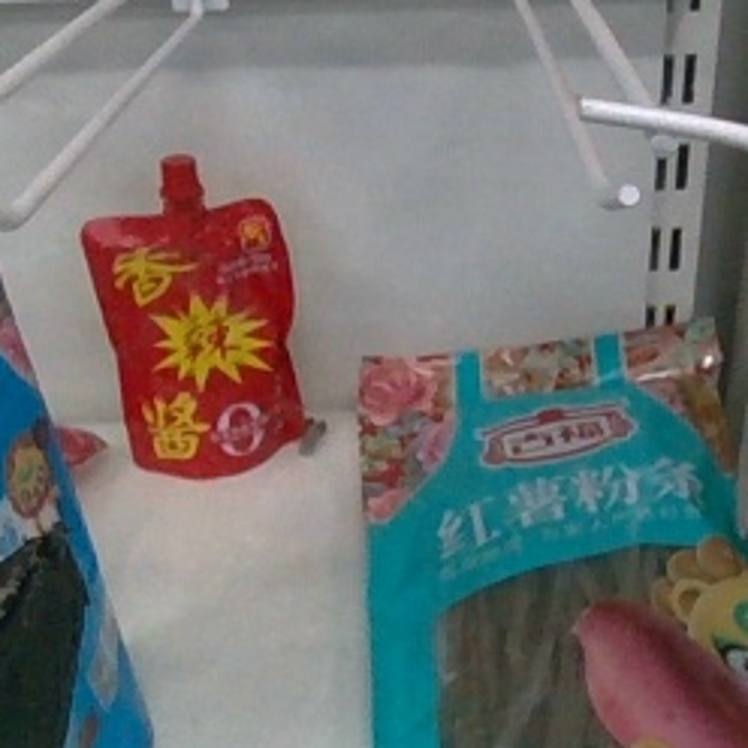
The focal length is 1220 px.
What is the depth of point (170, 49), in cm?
57.6
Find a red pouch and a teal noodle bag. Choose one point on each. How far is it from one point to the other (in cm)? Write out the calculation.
Red pouch: at (194, 348), depth ≈ 61.9 cm
Teal noodle bag: at (631, 710), depth ≈ 44.5 cm
Difference in the image plane ≈ 23.6 cm
Depth difference = 61.9 - 44.5 = 17.4 cm
Total distance = √(difference in the image plane² + depth difference²) = √(23.6² + 17.4²) = 29.3 cm
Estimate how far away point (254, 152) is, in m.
0.62
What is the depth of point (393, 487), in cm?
61.5
